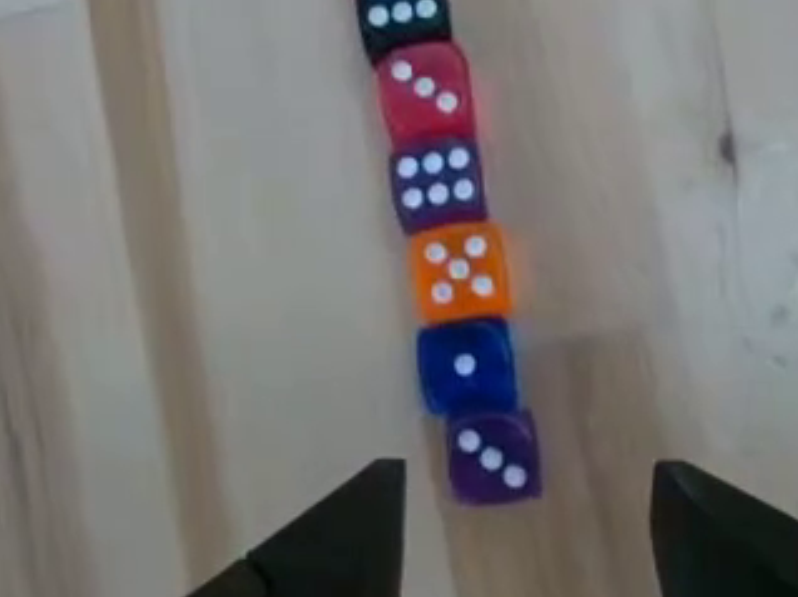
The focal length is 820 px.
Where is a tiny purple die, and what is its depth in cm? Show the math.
Location: (493, 450)
Edges: (491, 413), (496, 504)
Size in the image = sqrt((496 - 491)**2 + (504 - 413)**2) = 91 px
Physical size ~ 1.3 cm
Distance from the camera = focal length * physical size / size in the image = 820 * 1.3 / 91 = 11.7 cm
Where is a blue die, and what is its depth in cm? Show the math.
Location: (465, 349)
Edges: (419, 372), (514, 362)
Size in the image = sqrt((514 - 419)**2 + (372 - 362)**2) = 96 px
Physical size ~ 1.4 cm
Distance from the camera = focal length * physical size / size in the image = 820 * 1.4 / 96 = 12.0 cm
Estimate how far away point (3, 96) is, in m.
0.141
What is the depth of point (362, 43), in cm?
13.5
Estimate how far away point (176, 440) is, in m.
0.136
